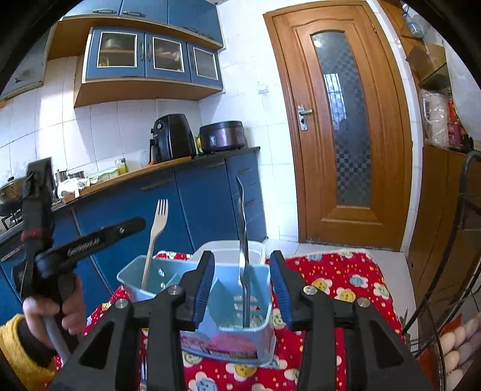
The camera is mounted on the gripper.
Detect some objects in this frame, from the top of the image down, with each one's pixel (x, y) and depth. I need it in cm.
- blue wall cabinet: [205, 68], 108.6 cm
- brown wooden door: [349, 127], 96.6 cm
- dark rice cooker: [227, 135], 114.6 cm
- black air fryer: [172, 138], 92.2 cm
- blue wall cabinet: [205, 195], 95.1 cm
- blue wall cabinet: [140, 197], 63.6 cm
- beige fork: [161, 216], 25.7 cm
- white plastic container: [225, 251], 36.3 cm
- light blue plastic basket: [220, 335], 15.7 cm

